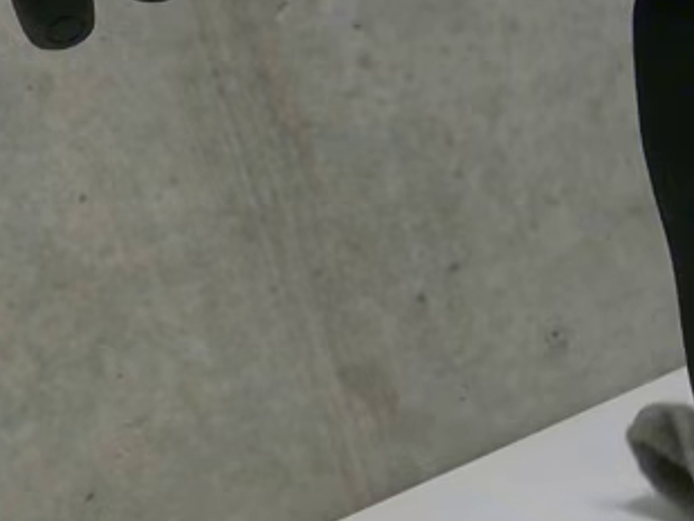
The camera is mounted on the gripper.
Tell me: the surface at [57, 227] or the surface at [466, 70], which is nearer the camera? Answer: The surface at [57, 227]
For this image, determine the depth of the surface at [603, 25]. In centimeters, please. Answer: About 79.3cm
camera to the surface at [205, 261] distance pls
In centimeters, please. Answer: About 69.1cm
Work out how far the surface at [369, 178] is from the camera's viewpoint. In centimeters, please. Answer: About 73.1cm
What's the camera depth reading for the surface at [16, 97] in centimeters? Answer: About 64.0cm
